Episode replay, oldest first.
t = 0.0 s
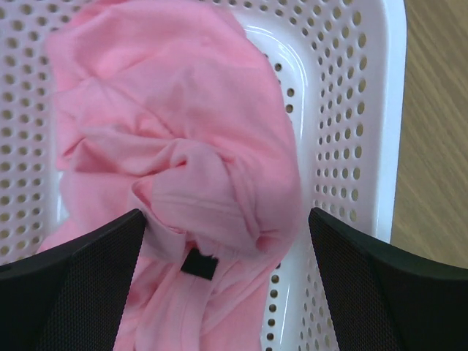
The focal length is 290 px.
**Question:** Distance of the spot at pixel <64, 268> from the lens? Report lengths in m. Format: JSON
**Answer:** {"answer_m": 0.082}

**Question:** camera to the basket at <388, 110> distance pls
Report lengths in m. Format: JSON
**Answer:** {"answer_m": 0.137}

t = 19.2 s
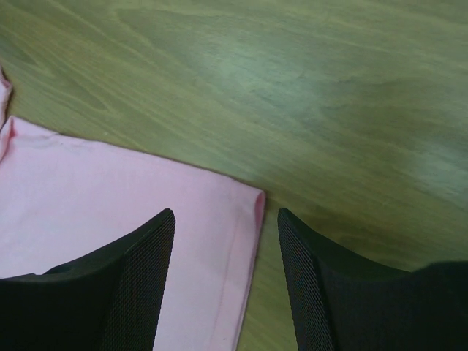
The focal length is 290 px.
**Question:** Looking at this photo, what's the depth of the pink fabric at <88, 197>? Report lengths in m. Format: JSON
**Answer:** {"answer_m": 0.260}

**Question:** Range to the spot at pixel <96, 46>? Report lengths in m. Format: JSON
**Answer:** {"answer_m": 0.232}

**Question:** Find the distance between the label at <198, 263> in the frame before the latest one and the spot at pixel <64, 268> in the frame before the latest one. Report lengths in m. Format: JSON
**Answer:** {"answer_m": 0.109}

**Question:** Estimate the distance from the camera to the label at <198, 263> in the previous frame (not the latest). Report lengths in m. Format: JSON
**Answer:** {"answer_m": 0.184}

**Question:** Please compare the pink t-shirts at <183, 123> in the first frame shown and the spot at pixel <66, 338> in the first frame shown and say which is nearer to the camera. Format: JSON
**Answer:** {"answer": "spot at pixel <66, 338> in the first frame shown"}

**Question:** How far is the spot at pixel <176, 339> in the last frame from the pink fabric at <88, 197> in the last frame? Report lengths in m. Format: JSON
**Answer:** {"answer_m": 0.145}

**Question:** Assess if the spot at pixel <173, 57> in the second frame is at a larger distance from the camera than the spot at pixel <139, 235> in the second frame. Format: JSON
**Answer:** {"answer": true}

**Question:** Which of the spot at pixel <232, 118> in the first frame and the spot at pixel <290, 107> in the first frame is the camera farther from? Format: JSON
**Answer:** {"answer": "spot at pixel <290, 107> in the first frame"}

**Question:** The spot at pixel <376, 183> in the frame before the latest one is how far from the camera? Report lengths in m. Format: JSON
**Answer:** {"answer_m": 0.139}

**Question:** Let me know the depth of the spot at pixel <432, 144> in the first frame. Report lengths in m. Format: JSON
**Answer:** {"answer_m": 0.223}

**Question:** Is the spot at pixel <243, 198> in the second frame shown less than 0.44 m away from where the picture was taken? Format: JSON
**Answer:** {"answer": true}

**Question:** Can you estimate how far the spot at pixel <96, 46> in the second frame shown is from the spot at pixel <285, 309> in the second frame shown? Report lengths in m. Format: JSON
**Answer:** {"answer_m": 0.245}

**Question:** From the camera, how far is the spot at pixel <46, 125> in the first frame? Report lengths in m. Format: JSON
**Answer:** {"answer_m": 0.216}

